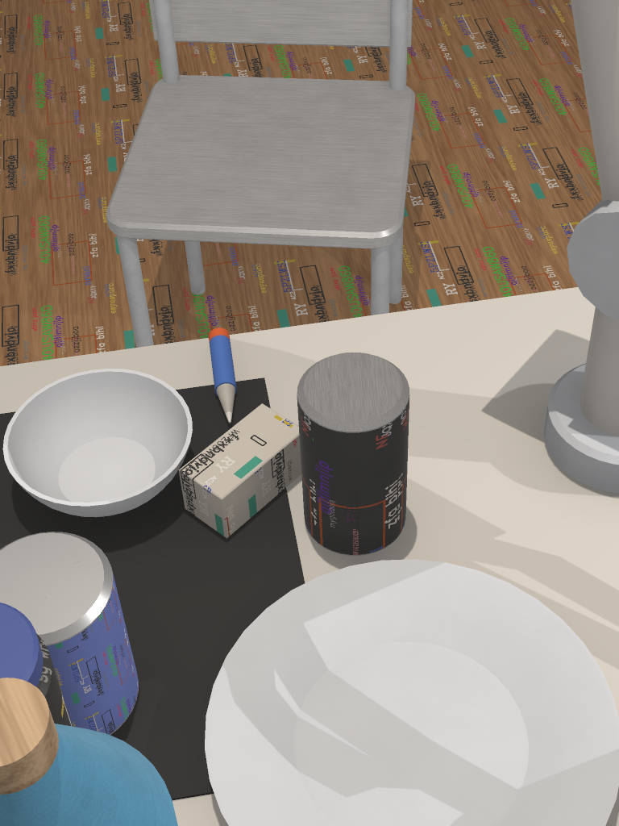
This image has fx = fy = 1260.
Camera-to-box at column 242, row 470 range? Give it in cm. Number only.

79.8

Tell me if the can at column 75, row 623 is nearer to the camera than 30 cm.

No

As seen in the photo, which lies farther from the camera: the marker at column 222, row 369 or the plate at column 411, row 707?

marker

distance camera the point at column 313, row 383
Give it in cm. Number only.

73.7

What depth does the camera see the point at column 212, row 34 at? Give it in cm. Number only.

204.1

